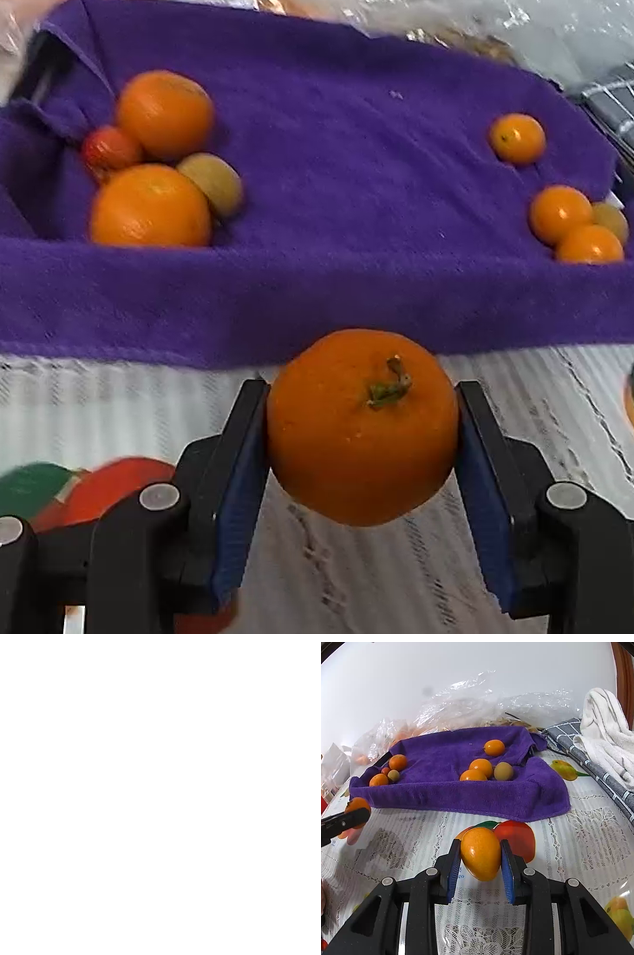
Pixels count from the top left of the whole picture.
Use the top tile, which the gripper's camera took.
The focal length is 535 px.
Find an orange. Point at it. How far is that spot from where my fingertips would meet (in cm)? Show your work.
Where the fingertips would meet: at (360, 398), depth ≈ 13.1 cm
Orange: at (364, 426), depth ≈ 9.5 cm
Forward = object depth − fingertip depth = 9.5 − 13.1 = -3.6 cm
Right of the fingertips ≈ 0.1 cm
Down from the fingertips ≈ -0.4 cm
Straight-line distance = √(forward² + right² + down²) = √((-3.6)² + 0.1² + (-0.4)²) = 3.6 cm
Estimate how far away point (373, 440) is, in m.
0.09
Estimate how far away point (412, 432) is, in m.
0.10
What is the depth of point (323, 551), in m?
0.13
